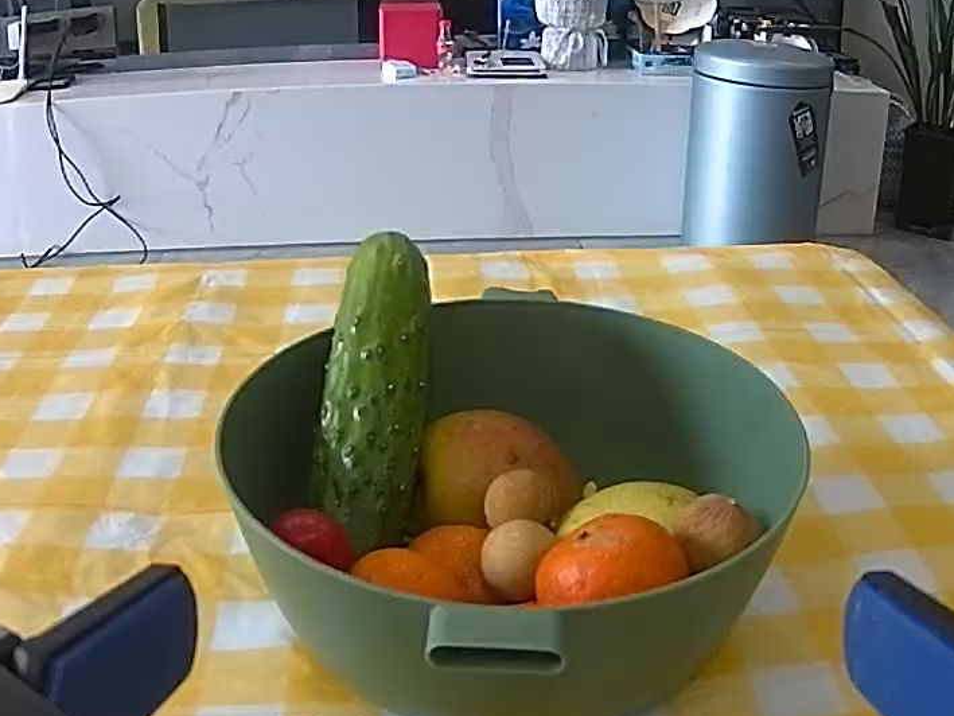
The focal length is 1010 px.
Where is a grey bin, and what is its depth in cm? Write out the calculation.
Position in the image: (755, 139)
Edges: (688, 140), (825, 149)
Size in the image = √((825 - 688)² + (149 - 140)²) = 137 px
Actual size ≈ 23.6 cm
Distance from the camera = focal length × actual size / size in the image = 1010 × 23.6 / 137 = 174.0 cm
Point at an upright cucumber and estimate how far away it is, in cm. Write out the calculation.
Position in the image: (374, 415)
Edges: (321, 390), (427, 398)
Size in the image = √((427 - 321)² + (398 - 390)²) = 106 px
Actual size ≈ 3.7 cm
Distance from the camera = focal length × actual size / size in the image = 1010 × 3.7 / 106 = 35.3 cm
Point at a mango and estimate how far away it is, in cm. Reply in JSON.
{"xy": [493, 462], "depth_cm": 35.2}
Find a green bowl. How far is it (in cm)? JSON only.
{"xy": [674, 684], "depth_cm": 29.6}
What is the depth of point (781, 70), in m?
1.581
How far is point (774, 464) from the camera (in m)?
0.337
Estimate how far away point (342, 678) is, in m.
0.303
